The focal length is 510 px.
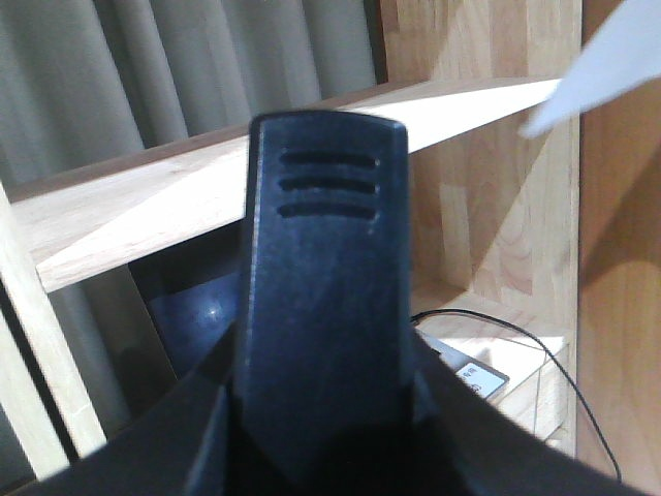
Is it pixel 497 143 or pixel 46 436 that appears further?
pixel 497 143

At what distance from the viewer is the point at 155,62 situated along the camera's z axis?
0.68 m

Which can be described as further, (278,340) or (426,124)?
(426,124)

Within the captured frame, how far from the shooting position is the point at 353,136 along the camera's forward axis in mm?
94

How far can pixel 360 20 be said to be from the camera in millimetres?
849

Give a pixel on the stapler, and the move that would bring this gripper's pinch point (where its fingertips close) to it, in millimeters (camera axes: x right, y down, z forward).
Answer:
[323,258], offset (0, -24, -29)

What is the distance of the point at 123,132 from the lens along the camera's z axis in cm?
67.1

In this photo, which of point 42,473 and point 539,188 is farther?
point 539,188

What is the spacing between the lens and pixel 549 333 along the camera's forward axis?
0.69 meters

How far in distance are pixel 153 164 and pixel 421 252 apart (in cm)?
50.8

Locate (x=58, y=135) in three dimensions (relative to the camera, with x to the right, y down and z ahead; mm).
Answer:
(-329, -114, 645)

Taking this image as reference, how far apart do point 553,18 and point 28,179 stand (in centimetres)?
64.0

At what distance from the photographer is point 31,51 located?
609mm

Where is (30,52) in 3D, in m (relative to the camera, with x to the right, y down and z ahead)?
(-0.344, -0.207, 0.609)

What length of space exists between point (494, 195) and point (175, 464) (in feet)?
2.26

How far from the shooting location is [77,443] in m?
0.30

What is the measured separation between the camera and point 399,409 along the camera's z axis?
91 millimetres

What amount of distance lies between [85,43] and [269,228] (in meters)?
0.65
